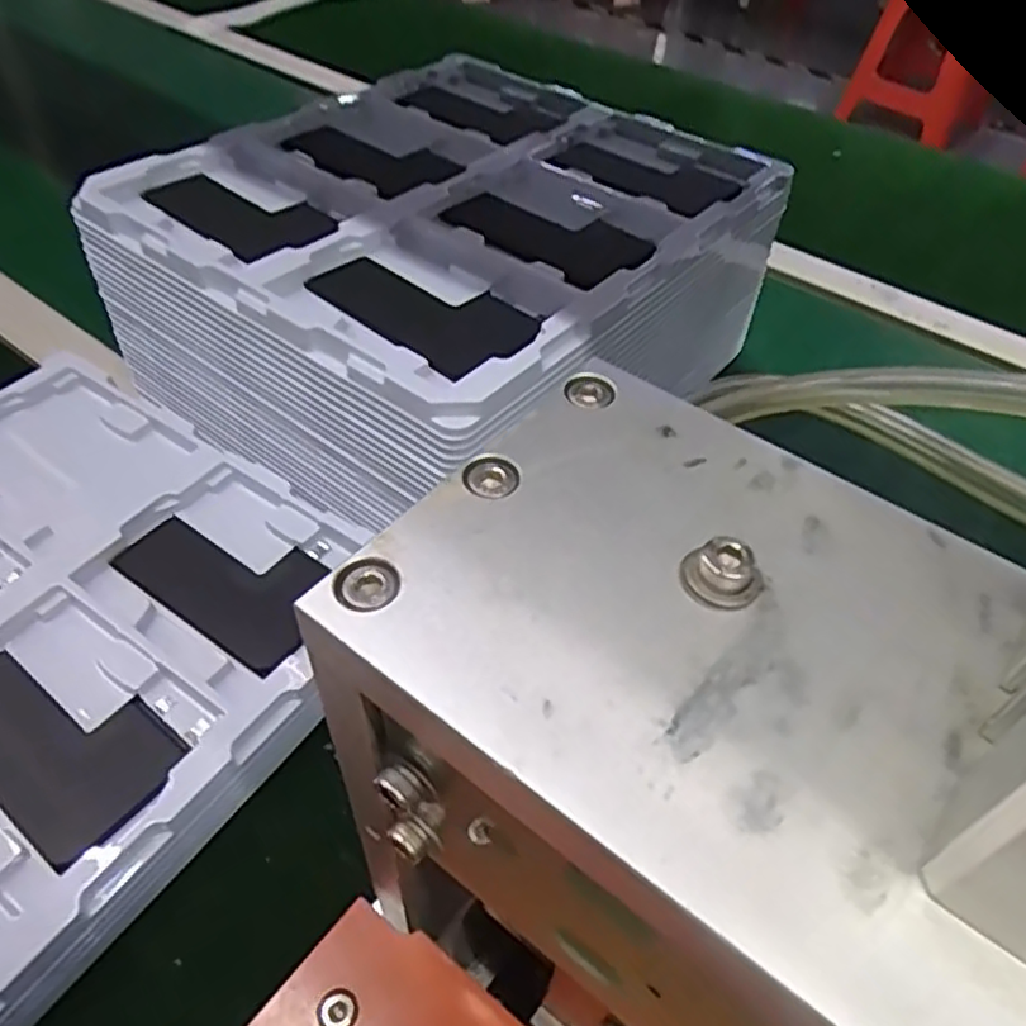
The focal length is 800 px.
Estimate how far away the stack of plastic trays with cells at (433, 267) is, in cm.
48.2
